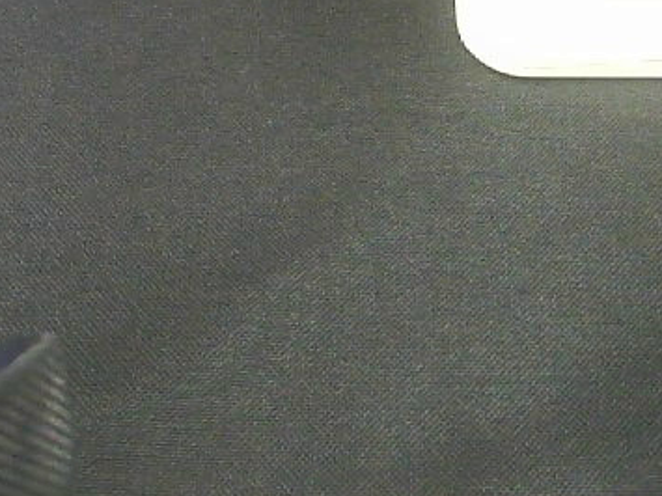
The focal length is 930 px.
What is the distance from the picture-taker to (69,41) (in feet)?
1.377

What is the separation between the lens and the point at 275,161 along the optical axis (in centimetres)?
38.5

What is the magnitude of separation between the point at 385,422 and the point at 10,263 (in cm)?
15.6

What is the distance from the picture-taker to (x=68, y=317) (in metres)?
0.359

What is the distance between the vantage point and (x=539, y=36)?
367 millimetres

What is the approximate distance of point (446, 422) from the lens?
1.088ft

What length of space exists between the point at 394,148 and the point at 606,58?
0.318 feet

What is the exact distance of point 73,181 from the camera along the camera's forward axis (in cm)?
38.6

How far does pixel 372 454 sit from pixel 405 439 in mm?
13

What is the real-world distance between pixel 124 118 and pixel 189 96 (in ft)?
0.093

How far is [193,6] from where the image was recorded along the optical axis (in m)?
0.425

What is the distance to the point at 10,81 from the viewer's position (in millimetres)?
411

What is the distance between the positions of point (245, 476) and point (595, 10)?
0.701 ft

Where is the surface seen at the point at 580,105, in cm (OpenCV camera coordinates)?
(10.6, -6.0, 38.7)

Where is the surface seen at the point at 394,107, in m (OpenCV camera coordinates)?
(0.027, -0.060, 0.393)

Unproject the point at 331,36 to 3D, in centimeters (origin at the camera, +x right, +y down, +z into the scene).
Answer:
(0.0, -9.5, 41.3)

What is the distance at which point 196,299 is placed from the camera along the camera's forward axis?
0.359 meters
